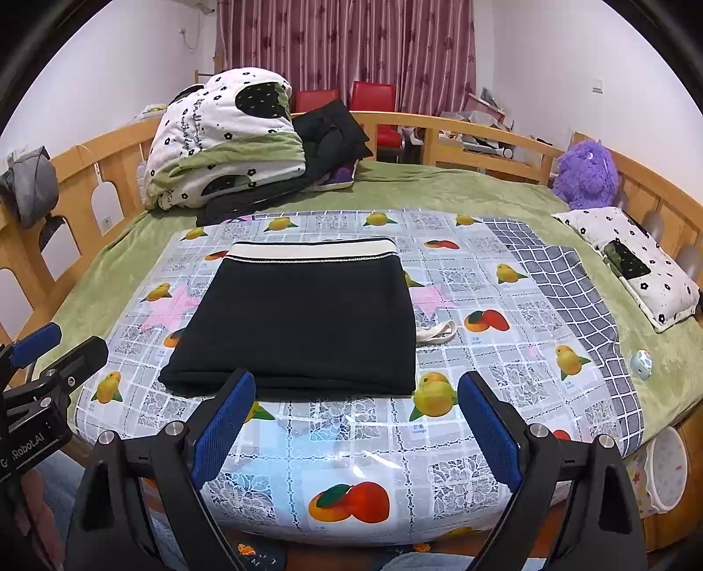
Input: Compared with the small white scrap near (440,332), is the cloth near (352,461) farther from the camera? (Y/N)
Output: N.
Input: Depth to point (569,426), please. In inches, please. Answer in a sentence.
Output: Seen from the camera, point (569,426) lies at a depth of 9.8 in.
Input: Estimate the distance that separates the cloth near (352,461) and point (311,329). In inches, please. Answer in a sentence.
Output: distance from the cloth near (352,461) to point (311,329) is roughly 6.7 in
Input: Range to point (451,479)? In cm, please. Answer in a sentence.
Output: Point (451,479) has a depth from the camera of 22.9 cm.
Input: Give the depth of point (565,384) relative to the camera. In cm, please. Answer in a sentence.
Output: Point (565,384) is at a depth of 30.0 cm.
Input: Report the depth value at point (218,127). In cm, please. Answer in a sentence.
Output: The range from the camera to point (218,127) is 59.3 cm.
